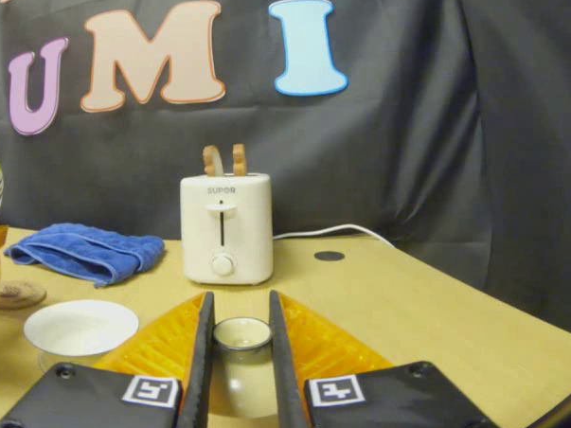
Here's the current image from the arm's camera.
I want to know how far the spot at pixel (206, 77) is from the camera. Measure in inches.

approximately 25.3 in

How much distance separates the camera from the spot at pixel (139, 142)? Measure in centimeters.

approximately 66.9 cm

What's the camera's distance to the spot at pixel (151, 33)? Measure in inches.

approximately 23.2 in

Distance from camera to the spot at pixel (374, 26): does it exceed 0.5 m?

yes

